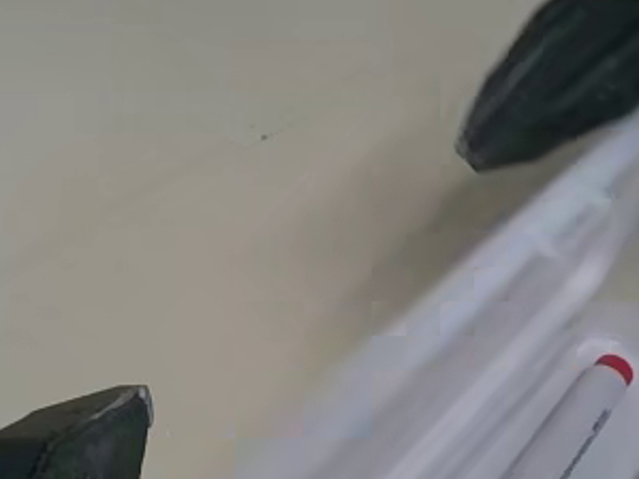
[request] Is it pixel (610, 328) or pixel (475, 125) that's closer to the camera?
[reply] pixel (475, 125)
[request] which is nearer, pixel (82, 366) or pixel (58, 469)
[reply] pixel (58, 469)
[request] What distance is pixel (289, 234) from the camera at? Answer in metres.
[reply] 0.317 m
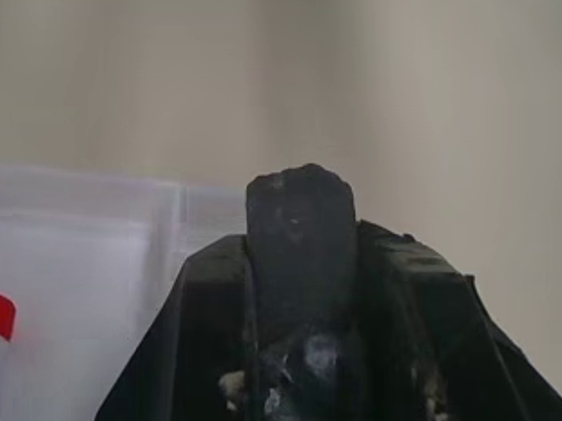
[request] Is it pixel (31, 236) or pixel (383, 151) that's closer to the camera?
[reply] pixel (31, 236)
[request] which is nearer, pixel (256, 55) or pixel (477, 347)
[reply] pixel (477, 347)
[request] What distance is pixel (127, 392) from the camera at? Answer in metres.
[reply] 0.066 m
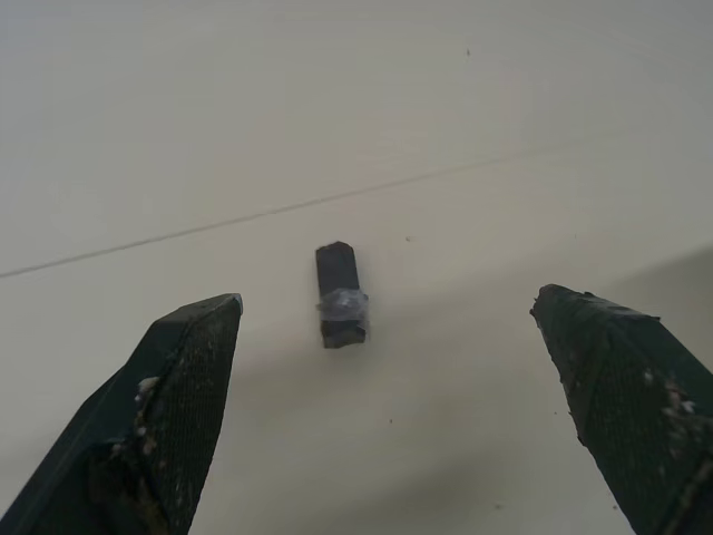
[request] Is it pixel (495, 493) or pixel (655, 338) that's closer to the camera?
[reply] pixel (655, 338)
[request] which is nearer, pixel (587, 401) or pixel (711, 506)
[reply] pixel (711, 506)
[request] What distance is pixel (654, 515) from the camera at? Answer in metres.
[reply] 0.065 m
